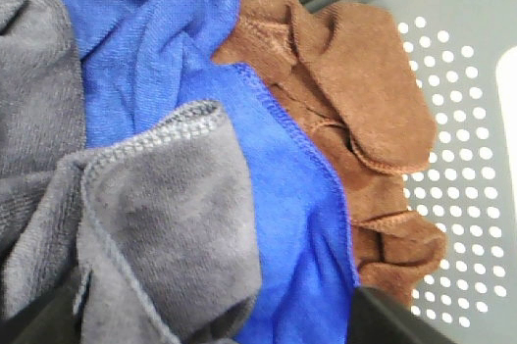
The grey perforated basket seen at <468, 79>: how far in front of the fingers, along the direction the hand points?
144 mm
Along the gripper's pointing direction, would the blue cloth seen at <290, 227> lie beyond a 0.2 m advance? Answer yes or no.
no
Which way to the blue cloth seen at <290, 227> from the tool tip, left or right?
right
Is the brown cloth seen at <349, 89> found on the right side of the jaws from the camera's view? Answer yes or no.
yes
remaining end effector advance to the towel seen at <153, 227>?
63 mm
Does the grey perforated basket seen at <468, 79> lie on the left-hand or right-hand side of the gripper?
right
